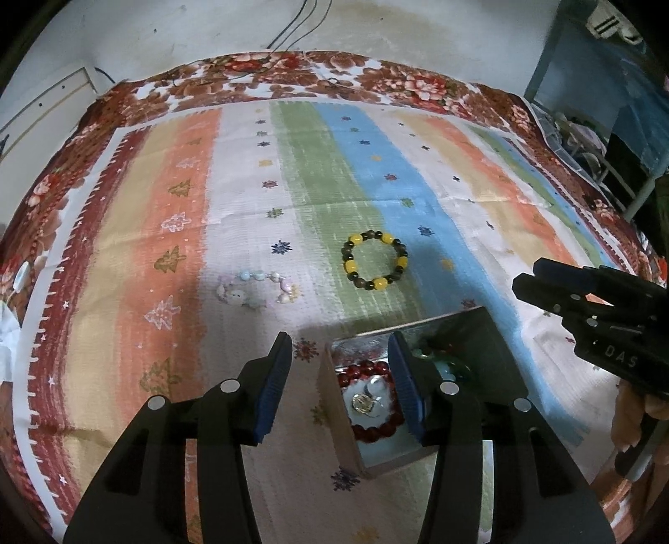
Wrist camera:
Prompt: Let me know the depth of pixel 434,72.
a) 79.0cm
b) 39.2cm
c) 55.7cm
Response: a)

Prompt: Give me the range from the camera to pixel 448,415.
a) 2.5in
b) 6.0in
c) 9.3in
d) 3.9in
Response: a)

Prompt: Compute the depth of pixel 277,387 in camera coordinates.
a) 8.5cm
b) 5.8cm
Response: a)

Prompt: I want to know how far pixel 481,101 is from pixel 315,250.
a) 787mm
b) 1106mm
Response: b)

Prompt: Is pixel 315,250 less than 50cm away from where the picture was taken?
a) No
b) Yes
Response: b)

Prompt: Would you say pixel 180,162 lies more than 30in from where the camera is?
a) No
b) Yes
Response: a)

